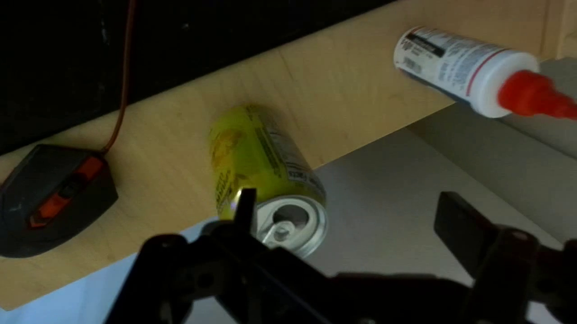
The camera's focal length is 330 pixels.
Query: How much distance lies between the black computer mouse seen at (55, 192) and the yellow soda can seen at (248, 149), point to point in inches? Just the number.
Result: 5.7
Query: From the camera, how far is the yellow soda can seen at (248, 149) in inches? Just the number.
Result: 8.3
